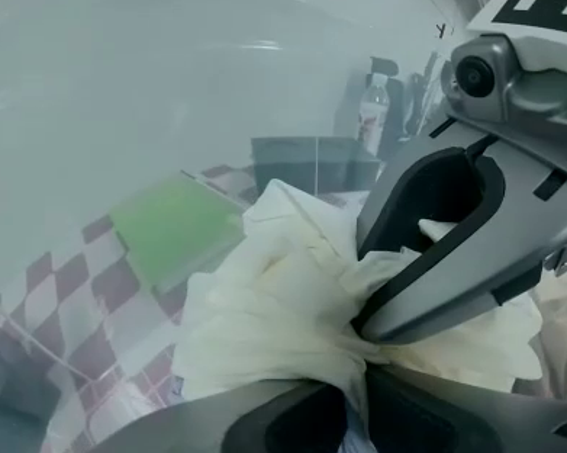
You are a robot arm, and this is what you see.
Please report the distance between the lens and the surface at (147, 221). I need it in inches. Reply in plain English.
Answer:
The depth of the surface at (147, 221) is 13.9 inches.
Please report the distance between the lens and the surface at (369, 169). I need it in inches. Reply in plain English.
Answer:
The depth of the surface at (369, 169) is 16.3 inches.
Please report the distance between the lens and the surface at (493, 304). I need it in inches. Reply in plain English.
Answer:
The depth of the surface at (493, 304) is 2.1 inches.
